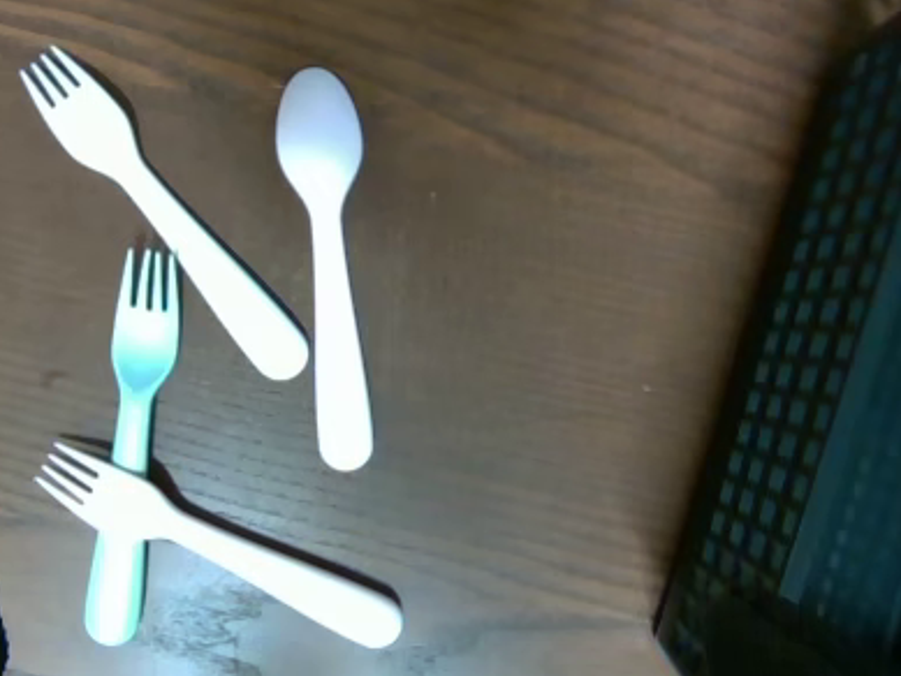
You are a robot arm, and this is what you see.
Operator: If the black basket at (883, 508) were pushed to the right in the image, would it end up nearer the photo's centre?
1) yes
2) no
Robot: 2
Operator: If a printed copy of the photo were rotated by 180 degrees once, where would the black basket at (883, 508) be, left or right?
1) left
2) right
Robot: 1
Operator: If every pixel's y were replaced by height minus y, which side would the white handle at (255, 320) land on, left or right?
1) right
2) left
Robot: 2
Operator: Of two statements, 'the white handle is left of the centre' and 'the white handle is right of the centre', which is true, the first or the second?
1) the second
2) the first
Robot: 2
